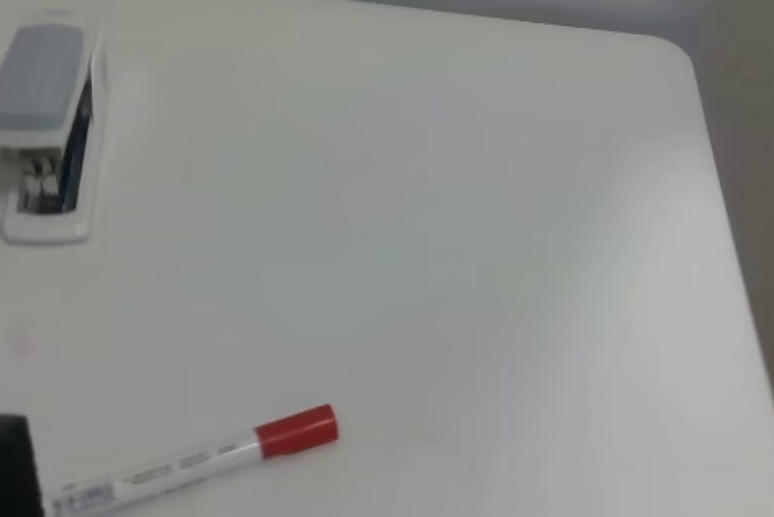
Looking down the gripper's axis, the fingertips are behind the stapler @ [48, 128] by 16in.
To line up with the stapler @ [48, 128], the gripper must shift left.
